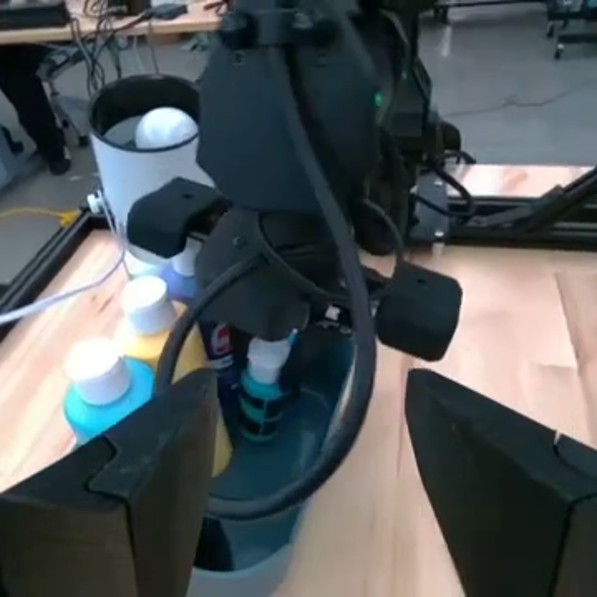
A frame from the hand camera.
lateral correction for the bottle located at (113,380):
Left.
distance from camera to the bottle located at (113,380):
27 centimetres.
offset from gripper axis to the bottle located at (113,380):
Left 9 centimetres, then down 7 centimetres.
